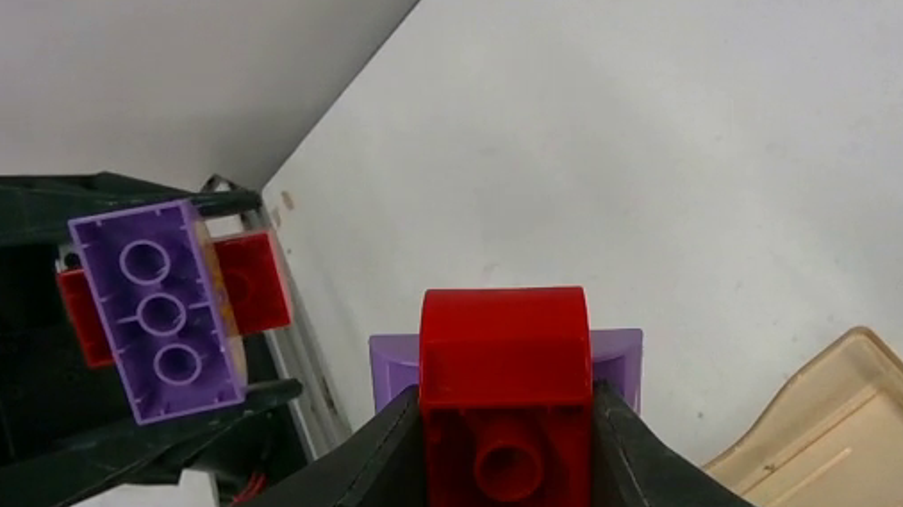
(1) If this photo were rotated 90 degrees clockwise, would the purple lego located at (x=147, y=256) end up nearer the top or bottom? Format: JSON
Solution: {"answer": "top"}
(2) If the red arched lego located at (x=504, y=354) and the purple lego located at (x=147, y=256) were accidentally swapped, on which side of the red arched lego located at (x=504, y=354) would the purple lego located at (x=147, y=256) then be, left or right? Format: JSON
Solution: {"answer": "right"}
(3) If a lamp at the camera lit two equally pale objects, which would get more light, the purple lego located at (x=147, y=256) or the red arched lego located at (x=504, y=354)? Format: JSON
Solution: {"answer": "the red arched lego"}
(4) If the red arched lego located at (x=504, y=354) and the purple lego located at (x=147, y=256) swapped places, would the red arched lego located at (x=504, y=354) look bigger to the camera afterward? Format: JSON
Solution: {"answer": "no"}
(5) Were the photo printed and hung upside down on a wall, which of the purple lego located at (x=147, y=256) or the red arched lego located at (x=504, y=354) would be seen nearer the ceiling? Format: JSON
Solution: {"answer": "the red arched lego"}
